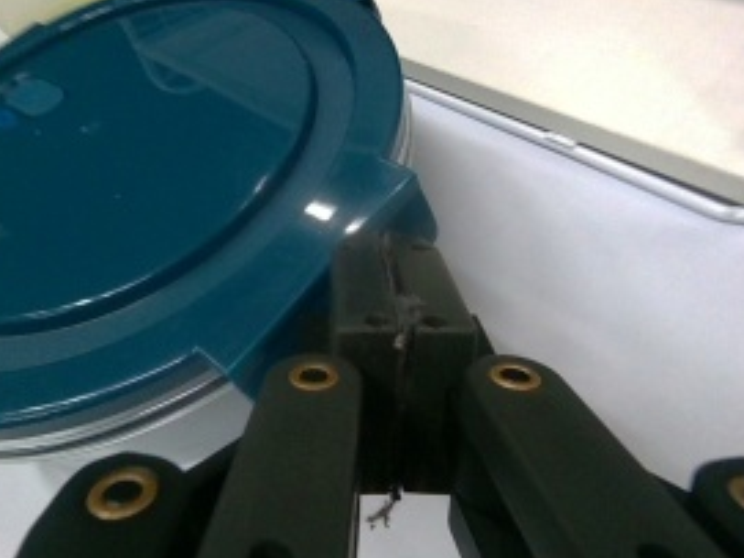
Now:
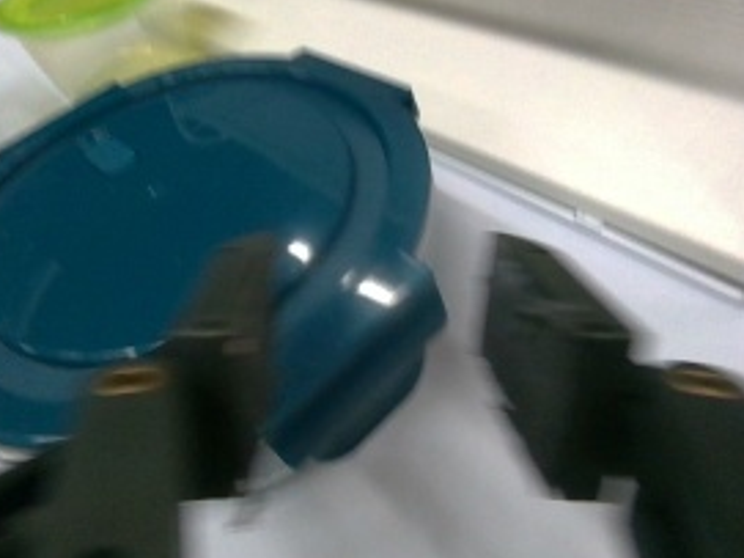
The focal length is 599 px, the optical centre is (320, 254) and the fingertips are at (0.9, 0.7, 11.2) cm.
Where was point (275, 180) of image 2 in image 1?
[226, 105]
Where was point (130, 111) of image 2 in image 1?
[59, 49]
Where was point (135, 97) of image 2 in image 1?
[63, 32]
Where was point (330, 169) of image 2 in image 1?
[286, 83]
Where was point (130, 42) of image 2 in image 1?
out of view
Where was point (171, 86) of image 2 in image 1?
[99, 11]
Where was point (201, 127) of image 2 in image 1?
[141, 58]
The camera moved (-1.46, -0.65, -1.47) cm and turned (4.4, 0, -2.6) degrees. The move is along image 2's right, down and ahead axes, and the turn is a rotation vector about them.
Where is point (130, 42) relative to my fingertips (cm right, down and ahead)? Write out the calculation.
In image 1: out of view, so can't triangulate
Estimated depth ≈ 31.0 cm
Right of the camera = (x - centre x) · depth / focal length = (130 - 320) · 31.0 / 599 = -9.8 cm
Down from the camera = (y - centre y) · depth / focal length = (42 - 254) · 31.0 / 599 = -11.0 cm
Offset = (right, down, depth) - fingertips = (-9.8, -11.0, 31.0) - (0.9, 0.7, 11.2) = (-10.7, -11.7, 19.8) cm
Between the fingers? no
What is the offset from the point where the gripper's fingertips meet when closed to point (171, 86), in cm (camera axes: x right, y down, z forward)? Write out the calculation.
In image 1: (99, 11)
Lens distortion: small
Without the rotation = (99, 11) rotated by (-4.4, 0, 2.6) degrees = (115, 54)
Shift in x = 115 - 171 = -56 px
Pixels from centre = 115 - 320 = -205 px
Depth = (focal length · move right - pixels from centre · move ahead) / shift = (599 · (-1.46) - (-205) · (-1.47)) / (-56) = (-874.54 - 301.35) / (-56) = -1175.89 / (-56) = 21.0 cm
Right of the camera = (x - centre x) · depth / focal length = (171 - 320) · 21.0 / 599 = -5.2 cm
Down from the camera = (y - centre y) · depth / focal length = (86 - 254) · 21.0 / 599 = -5.9 cm
Offset = (right, down, depth) - fingertips = (-5.2, -5.9, 21.0) - (0.9, 0.7, 11.2) = (-6.1, -6.6, 9.8) cm
Between the fingers? no
